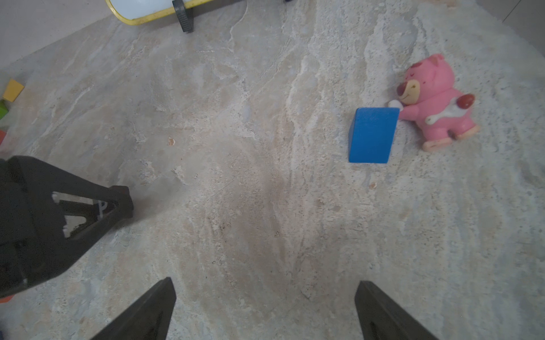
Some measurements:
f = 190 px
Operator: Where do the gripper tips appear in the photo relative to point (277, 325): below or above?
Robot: above
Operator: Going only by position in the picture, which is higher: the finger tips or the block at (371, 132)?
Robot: the block at (371, 132)
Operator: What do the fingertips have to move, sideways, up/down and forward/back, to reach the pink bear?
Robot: right: 12.6 cm, then up: 7.0 cm, then forward: 8.6 cm
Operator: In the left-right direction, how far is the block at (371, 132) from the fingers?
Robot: right: 8.5 cm
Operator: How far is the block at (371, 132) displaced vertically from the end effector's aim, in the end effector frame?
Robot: up: 5.2 cm
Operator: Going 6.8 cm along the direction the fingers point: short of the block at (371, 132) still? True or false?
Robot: true
